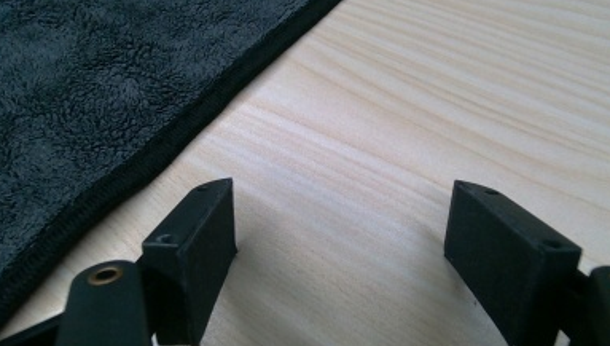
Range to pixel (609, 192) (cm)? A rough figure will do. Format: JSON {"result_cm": 12}
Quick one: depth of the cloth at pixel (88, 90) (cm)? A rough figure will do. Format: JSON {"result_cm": 14}
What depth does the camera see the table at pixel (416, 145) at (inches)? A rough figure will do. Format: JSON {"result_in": 5}
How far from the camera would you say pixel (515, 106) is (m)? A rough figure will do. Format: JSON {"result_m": 0.14}
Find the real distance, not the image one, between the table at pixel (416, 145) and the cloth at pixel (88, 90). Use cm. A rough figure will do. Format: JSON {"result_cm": 13}
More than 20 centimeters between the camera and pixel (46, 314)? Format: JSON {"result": false}
